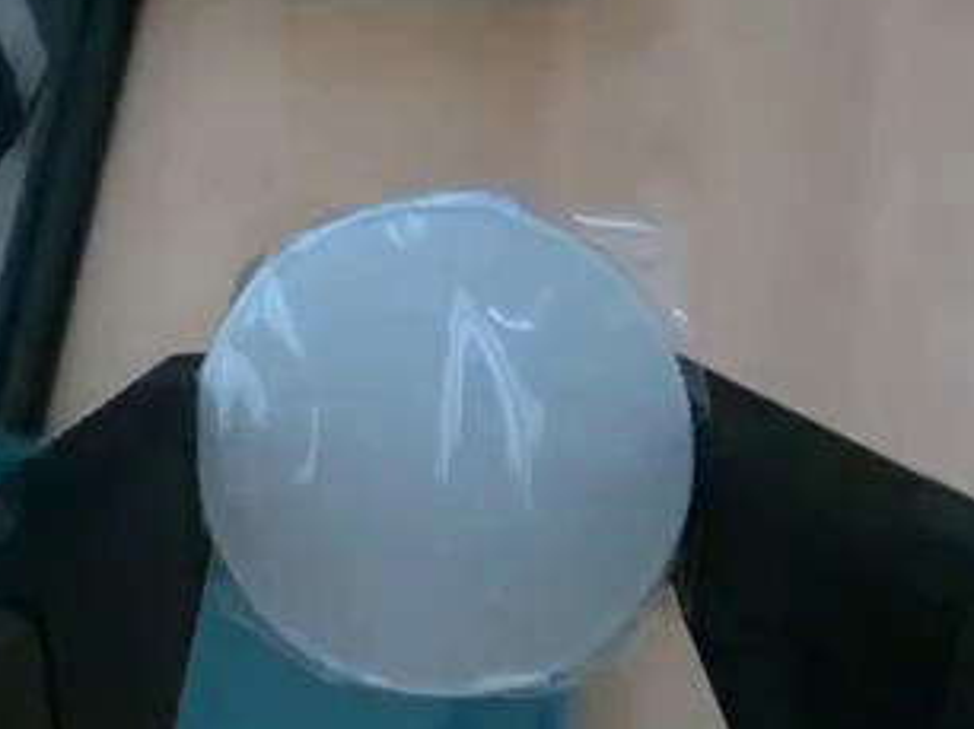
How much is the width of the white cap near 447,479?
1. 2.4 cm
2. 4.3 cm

2.

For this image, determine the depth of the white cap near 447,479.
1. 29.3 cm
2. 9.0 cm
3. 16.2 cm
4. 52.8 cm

2.

